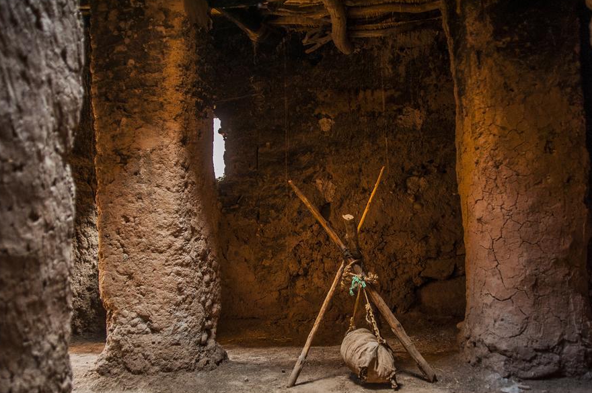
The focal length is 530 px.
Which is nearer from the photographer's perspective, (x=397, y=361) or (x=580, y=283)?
(x=580, y=283)

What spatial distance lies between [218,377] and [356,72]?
3393mm

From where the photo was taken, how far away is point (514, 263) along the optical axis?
3.18m

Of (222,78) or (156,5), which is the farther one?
(222,78)

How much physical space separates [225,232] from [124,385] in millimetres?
2510

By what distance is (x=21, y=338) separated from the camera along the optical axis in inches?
48.4

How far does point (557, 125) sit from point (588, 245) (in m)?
1.37

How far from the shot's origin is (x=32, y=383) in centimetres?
125

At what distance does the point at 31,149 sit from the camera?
1.26 metres

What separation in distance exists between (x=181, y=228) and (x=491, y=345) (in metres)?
2.10

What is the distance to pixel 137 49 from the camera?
3.61 m

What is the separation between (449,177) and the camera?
16.9ft

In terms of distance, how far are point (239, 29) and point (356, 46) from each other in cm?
132

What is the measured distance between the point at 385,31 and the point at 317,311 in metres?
2.84

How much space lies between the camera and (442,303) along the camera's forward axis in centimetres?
509

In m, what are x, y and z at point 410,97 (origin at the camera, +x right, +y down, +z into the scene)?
(1.16, -1.01, 5.33)

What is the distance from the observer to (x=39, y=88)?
1.30 meters

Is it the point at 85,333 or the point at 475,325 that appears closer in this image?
the point at 475,325

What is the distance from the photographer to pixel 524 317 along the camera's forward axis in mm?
3123

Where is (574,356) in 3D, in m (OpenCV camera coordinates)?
(1.64, 0.94, 3.03)

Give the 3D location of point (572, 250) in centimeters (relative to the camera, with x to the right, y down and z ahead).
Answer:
(167, 33, 311)

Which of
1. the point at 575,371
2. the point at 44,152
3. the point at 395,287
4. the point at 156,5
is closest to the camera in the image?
the point at 44,152

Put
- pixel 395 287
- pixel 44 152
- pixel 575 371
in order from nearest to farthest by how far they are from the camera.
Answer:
1. pixel 44 152
2. pixel 575 371
3. pixel 395 287
